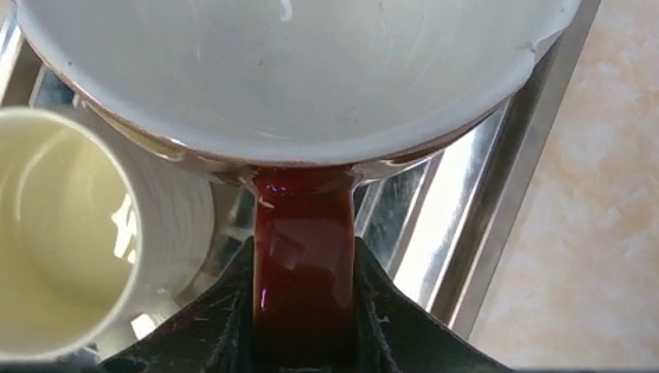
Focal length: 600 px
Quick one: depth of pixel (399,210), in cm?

Estimated at 29.1 cm.

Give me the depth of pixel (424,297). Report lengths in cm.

Somewhere near 29.1 cm.

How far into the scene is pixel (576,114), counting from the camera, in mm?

Its depth is about 286 mm.

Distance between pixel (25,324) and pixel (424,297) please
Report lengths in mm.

Roughly 173 mm in a straight line.

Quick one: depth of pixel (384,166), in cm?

Maybe 11.0 cm.

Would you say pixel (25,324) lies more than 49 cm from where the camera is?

Nope

